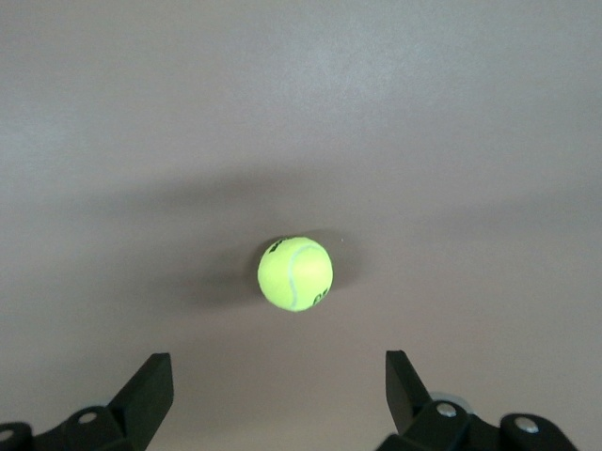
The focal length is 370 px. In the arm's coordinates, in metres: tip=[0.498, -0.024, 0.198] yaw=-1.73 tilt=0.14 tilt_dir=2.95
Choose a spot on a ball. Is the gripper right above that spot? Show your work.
Ball: at (296, 274)
Where the gripper would land: (290, 238)
Gap right in the image ≈ 0.006 m
Gap up in the image ≈ -0.024 m
Image right, in the arm's axes = (cos(yaw), sin(yaw)) = (cos(-1.73), sin(-1.73)) = (-0.159, -0.987)
Image up, in the arm's axes = (-sin(yaw), cos(yaw)) = (0.987, -0.159)
Move = gap right × image right + gap up × image up = 0.006 × (-0.159, -0.987) + (-0.024) × (0.987, -0.159) = (-0.025, -0.002) m
New position = tip + move = (0.498, -0.024) + (-0.025, -0.002) = (0.473, -0.026) m
Distance to move = √((-0.025)² + (-0.002)²) = 0.025 m
Lined up (within 0.02 m)? 0.025 ≥ 0.02, so no
